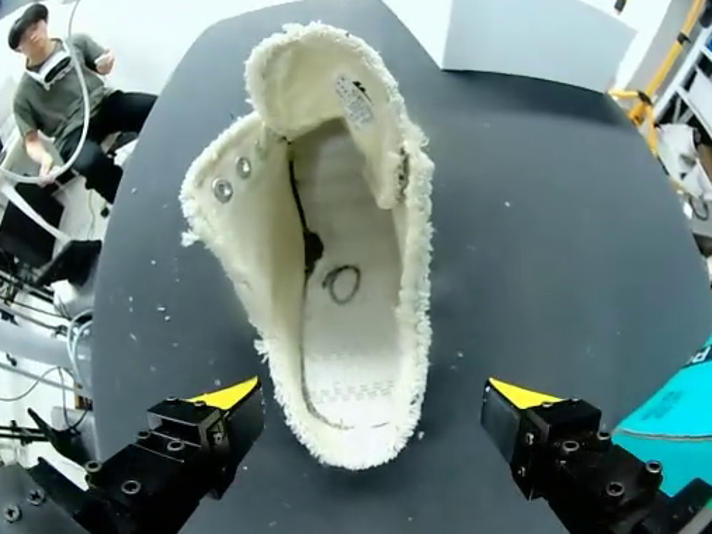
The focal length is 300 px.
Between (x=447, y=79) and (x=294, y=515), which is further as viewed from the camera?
(x=447, y=79)

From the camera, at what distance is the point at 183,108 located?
0.930 feet

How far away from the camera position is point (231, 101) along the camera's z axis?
273 millimetres

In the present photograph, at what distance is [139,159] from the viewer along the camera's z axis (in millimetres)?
256

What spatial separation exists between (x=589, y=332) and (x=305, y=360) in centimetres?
19.6

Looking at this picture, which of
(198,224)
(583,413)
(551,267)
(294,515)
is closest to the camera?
(583,413)

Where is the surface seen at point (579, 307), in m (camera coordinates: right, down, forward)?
(0.162, 0.027, 0.170)

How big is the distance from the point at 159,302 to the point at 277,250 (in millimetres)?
120

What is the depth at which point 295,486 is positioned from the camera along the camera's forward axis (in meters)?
0.140

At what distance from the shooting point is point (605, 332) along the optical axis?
0.160 m

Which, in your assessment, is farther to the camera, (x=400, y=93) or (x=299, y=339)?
(x=400, y=93)

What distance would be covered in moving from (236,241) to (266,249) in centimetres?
2.1

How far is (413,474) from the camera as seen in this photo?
0.460ft

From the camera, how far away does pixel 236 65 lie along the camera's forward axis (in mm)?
312

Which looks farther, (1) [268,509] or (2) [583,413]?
(1) [268,509]

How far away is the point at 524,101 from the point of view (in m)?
0.255

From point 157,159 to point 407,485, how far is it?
36.1cm

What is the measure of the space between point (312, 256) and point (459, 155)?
148mm

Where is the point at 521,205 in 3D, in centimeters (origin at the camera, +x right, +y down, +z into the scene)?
(12.8, -5.0, 20.2)

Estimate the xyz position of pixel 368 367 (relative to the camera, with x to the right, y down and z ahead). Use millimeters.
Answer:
(6, 52, 148)

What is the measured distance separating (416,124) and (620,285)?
0.226m

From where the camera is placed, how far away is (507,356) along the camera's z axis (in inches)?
6.39

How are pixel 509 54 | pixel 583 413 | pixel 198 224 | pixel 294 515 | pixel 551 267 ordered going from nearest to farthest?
1. pixel 583 413
2. pixel 198 224
3. pixel 294 515
4. pixel 551 267
5. pixel 509 54
